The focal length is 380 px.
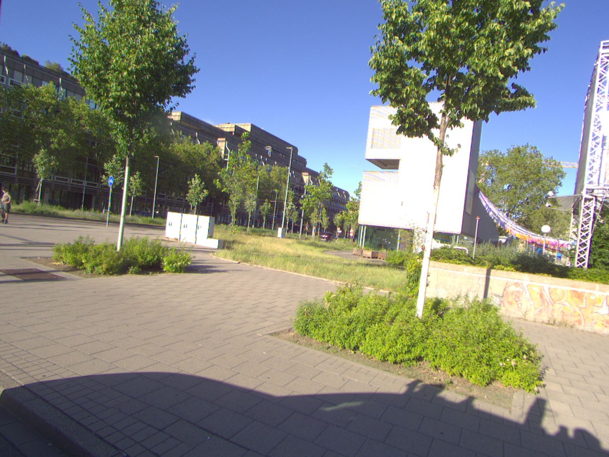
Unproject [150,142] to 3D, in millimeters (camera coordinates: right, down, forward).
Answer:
(-3660, -1976, 9258)

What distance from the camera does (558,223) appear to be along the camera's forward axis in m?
65.4

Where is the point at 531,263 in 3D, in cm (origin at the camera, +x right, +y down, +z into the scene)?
(795, 118, 1268)

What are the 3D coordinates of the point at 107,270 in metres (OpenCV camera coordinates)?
(-3.94, 0.81, 7.73)

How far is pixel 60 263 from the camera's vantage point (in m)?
8.60

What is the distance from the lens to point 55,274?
287 inches

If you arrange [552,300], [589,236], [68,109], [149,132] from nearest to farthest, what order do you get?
1. [552,300]
2. [149,132]
3. [589,236]
4. [68,109]

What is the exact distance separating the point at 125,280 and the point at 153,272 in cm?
143

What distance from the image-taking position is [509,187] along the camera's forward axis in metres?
75.6

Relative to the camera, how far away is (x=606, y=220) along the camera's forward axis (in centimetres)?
1374

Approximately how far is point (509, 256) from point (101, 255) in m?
14.0

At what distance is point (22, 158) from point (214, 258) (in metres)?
57.1

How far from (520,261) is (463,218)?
1786cm

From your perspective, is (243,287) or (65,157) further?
(65,157)

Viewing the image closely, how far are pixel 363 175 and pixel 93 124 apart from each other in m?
40.9

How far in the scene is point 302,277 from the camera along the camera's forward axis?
10365 millimetres

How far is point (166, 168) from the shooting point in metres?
69.3

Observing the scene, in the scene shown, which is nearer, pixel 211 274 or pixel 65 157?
pixel 211 274

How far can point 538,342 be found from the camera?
5783 millimetres

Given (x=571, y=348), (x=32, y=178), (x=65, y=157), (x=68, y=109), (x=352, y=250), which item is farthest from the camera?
(x=32, y=178)

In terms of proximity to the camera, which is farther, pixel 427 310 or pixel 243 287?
pixel 243 287

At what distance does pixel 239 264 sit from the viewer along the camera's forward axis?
464 inches

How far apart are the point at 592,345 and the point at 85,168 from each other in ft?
208
